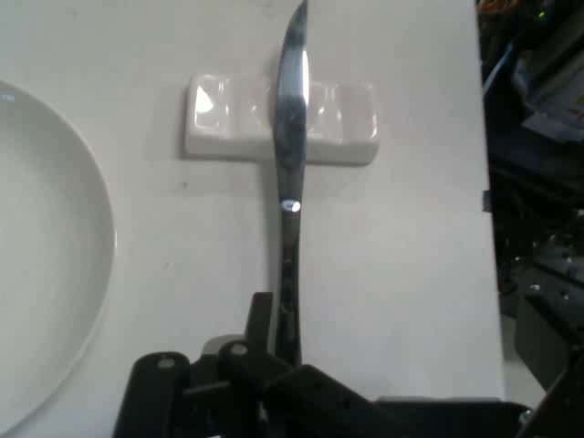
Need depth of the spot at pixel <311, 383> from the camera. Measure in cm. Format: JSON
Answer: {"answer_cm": 10.9}
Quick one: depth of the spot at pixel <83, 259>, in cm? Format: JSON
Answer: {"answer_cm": 27.3}
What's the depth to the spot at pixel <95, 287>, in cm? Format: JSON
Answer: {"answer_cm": 26.6}
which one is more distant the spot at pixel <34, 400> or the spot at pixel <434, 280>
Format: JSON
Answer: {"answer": "spot at pixel <434, 280>"}
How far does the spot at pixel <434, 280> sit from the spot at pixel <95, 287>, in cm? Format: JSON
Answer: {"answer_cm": 17.8}
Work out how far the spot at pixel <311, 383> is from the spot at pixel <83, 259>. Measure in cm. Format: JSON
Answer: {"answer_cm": 19.6}
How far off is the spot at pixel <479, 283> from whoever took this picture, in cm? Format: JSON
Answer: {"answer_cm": 31.0}
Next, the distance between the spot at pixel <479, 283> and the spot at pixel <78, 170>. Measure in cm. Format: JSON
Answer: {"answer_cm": 22.2}
